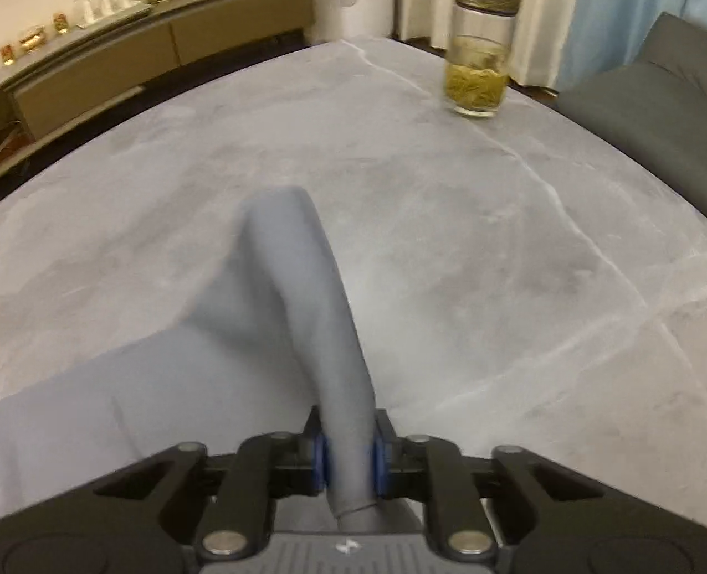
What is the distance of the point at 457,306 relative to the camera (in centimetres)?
24.6

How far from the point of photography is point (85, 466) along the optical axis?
0.170 metres

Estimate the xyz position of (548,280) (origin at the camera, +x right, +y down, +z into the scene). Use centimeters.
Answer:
(13.1, -0.7, 26.0)

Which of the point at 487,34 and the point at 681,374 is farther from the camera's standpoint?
the point at 487,34

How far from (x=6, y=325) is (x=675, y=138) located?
1.027m

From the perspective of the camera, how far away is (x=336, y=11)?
1.453 metres

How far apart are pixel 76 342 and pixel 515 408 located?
276 mm

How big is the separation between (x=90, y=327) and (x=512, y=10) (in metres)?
0.435

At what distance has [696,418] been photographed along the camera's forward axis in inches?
7.53

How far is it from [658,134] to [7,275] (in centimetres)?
98.8

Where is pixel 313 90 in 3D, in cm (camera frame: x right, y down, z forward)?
(-4.3, -22.3, 43.1)

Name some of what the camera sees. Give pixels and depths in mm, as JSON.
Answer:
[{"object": "tea bottle", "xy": [482, 44], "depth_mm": 331}]

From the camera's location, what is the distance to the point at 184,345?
224mm

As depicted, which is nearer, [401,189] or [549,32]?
[401,189]

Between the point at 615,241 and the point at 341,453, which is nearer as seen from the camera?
the point at 341,453

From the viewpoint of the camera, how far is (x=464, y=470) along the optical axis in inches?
3.28

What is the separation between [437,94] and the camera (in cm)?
42.5

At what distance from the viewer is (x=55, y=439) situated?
182 millimetres
